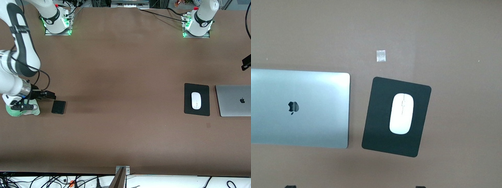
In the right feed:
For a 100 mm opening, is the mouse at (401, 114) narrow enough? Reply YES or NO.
YES.
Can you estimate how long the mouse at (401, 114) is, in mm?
113
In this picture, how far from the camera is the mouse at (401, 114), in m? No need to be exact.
0.56
